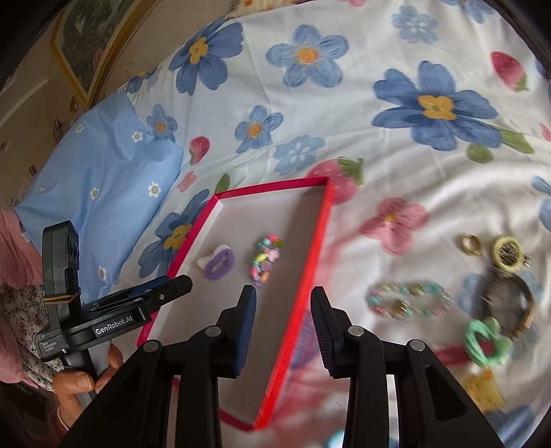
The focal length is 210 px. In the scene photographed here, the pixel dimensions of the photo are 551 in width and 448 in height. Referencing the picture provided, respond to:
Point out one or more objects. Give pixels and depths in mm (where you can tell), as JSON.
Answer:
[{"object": "watch", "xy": [510, 303]}, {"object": "round yellowish charm", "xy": [509, 252]}, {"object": "bed", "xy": [344, 114], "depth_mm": 383}, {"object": "green clip", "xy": [484, 339]}, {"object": "gold ring", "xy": [471, 244]}, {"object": "pastel bracelet", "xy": [410, 301]}]

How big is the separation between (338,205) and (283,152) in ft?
0.677

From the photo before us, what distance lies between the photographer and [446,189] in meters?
0.194

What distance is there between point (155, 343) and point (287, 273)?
0.563ft

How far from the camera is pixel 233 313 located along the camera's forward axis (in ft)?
0.306

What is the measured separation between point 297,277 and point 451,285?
0.157 m

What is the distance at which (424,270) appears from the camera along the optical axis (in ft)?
0.548

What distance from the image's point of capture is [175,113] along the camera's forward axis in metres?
0.552

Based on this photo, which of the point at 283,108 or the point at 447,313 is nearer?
the point at 447,313

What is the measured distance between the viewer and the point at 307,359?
0.538ft

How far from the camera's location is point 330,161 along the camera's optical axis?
1.103 ft

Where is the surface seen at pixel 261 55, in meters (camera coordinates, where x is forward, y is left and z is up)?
(0.356, 0.041, 0.417)

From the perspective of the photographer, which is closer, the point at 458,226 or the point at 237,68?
the point at 458,226

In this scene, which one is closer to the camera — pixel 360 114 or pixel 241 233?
pixel 241 233

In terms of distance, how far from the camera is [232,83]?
428 mm

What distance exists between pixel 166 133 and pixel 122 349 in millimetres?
702

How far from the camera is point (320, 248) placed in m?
0.222

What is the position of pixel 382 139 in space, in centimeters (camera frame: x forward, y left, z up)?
(30.4, -17.6, 16.5)
